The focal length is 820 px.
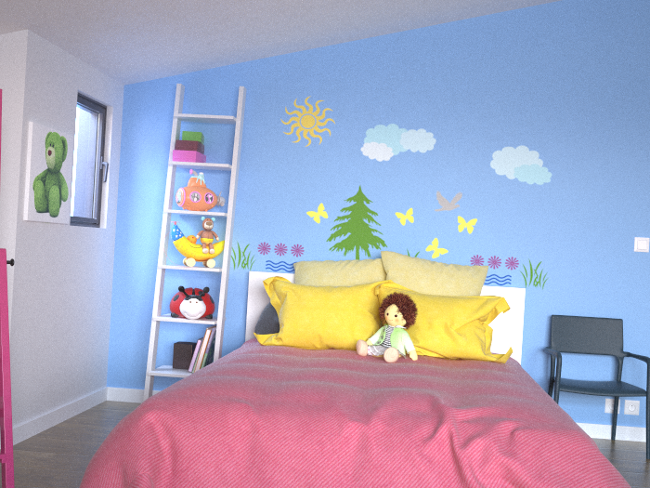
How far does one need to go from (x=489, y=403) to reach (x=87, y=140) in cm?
276

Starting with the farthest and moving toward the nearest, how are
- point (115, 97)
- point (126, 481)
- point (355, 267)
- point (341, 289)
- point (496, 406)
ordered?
point (115, 97)
point (355, 267)
point (341, 289)
point (496, 406)
point (126, 481)

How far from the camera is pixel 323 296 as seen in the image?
4062mm

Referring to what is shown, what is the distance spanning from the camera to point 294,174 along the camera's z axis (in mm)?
4734

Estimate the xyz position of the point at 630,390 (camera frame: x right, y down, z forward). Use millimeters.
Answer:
(1556, 746, 4143)

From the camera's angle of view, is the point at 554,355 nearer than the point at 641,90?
Yes

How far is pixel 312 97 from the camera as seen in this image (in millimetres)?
4726

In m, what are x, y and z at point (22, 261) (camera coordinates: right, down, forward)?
(-1.35, 0.08, 3.71)

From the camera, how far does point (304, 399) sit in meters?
2.78

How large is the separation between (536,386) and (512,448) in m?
1.04

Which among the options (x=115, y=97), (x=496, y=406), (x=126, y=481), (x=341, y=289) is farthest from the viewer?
(x=115, y=97)

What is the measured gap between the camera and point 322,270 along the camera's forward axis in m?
4.44

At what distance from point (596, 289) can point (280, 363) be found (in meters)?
2.01

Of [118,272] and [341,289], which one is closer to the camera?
[341,289]

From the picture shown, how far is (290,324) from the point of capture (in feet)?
13.2

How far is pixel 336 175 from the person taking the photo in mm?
4706

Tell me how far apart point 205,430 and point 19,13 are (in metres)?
1.97

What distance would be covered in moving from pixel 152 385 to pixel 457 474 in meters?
2.44

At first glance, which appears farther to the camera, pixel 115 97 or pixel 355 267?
pixel 115 97

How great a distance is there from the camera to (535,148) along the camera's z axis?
4.59 meters

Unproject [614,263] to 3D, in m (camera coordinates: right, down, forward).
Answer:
(1.61, 0.11, 4.54)

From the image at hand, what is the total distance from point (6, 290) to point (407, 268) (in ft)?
6.78

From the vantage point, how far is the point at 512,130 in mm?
4605
